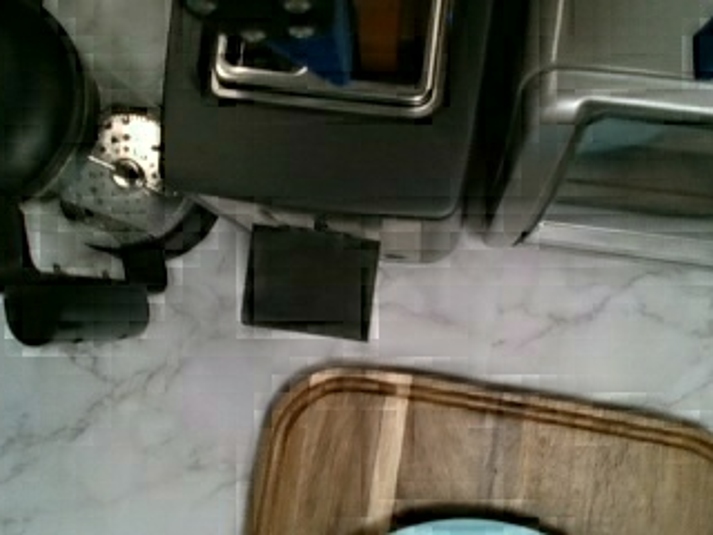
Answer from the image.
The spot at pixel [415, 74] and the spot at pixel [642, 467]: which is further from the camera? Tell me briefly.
The spot at pixel [642, 467] is further away.
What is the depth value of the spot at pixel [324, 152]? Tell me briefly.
Looks like 0.286 metres.
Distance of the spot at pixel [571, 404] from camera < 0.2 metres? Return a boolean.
false
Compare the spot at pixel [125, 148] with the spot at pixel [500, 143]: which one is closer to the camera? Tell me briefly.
The closer one is the spot at pixel [500, 143].
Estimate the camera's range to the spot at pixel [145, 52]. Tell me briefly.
It's about 0.486 metres away.
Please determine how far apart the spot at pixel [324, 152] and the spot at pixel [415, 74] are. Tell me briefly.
Just about 0.052 metres.
